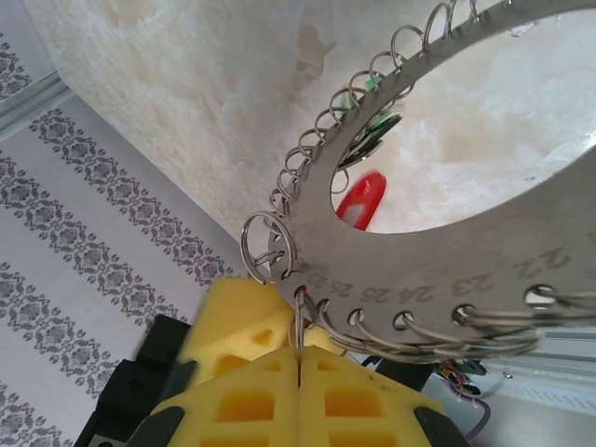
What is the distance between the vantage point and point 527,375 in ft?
1.223

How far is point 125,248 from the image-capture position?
28.38 inches

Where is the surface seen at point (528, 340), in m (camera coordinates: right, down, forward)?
(0.043, 0.021, 0.067)

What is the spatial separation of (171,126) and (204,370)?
46.3 centimetres

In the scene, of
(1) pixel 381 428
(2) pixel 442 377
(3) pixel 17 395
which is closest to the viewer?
(1) pixel 381 428

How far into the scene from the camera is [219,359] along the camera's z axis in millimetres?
109

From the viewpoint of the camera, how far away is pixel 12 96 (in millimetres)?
690

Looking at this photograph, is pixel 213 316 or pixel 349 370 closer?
pixel 349 370

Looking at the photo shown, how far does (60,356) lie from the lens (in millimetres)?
643

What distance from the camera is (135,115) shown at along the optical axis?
1.876 ft

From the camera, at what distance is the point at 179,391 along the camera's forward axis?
10.3 cm

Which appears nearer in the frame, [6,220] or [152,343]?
[152,343]

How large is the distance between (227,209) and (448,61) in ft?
1.540

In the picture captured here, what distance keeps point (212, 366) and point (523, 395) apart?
0.438 metres

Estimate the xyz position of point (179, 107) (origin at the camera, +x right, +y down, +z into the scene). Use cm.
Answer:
(-14.6, -14.8, 44.9)

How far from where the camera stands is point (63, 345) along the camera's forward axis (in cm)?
64.9

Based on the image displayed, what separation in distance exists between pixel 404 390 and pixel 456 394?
0.560 meters
